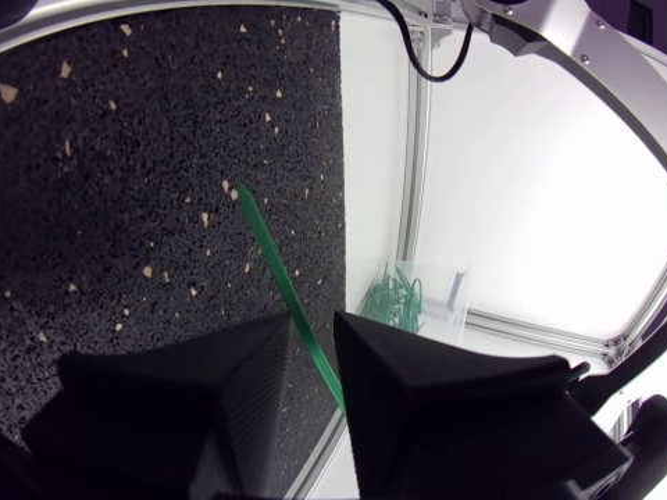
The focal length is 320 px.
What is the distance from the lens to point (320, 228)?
0.27m

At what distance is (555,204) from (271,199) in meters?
0.64

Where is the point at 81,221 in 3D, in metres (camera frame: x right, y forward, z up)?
(-0.086, 0.083, 0.009)

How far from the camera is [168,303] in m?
0.13

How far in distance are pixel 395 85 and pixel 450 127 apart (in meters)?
0.20

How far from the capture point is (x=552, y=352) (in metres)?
0.71

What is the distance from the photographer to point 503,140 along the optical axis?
54.3 cm

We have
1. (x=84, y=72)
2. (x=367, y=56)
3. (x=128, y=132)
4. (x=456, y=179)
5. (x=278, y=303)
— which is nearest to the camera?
(x=84, y=72)

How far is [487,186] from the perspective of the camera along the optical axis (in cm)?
61.4

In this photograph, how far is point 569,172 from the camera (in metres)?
0.51

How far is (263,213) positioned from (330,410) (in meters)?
0.43

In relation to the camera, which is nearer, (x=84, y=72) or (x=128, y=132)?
(x=84, y=72)

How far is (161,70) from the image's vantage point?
9.4 centimetres

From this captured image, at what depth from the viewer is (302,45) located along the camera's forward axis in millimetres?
171

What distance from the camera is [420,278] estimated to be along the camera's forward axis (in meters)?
0.58

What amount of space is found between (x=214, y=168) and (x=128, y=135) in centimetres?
5.1

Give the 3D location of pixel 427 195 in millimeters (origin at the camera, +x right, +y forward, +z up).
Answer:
(214, 689, 123)

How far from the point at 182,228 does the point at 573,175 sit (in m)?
0.70

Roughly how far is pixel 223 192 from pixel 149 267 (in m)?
0.05

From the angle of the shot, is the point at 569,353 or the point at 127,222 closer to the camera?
the point at 127,222

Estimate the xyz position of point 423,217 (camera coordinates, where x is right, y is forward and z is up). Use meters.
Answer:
(0.213, 0.725, 0.076)

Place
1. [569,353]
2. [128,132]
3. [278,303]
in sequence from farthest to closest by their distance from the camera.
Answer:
1. [569,353]
2. [278,303]
3. [128,132]

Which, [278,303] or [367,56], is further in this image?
[367,56]
